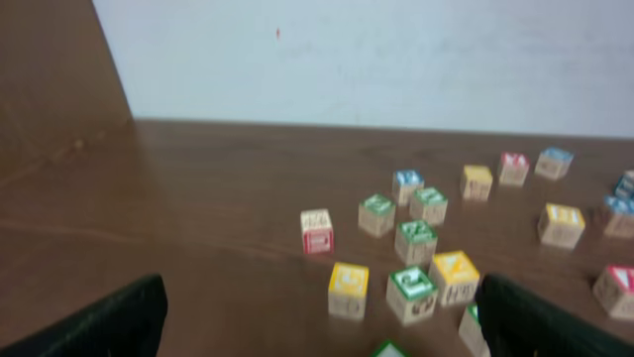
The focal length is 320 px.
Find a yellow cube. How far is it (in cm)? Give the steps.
Location: (476, 182)
Endpoints: (475, 199), (478, 166)
Apparent size = √((478 - 475)² + (199 - 166)²) = 33 px
Physical size ≈ 4.3 cm
Distance = focal length · physical size / apparent size = 320 · 4.3 / 33 = 41.7 cm
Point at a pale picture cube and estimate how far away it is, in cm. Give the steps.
Location: (412, 291)
Endpoints: (387, 303), (436, 286)
Apparent size = √((436 - 387)² + (303 - 286)²) = 52 px
Physical size ≈ 4.4 cm
Distance = focal length · physical size / apparent size = 320 · 4.4 / 52 = 27.1 cm
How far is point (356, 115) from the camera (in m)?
0.609
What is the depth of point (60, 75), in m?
0.544
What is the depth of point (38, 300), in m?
0.293
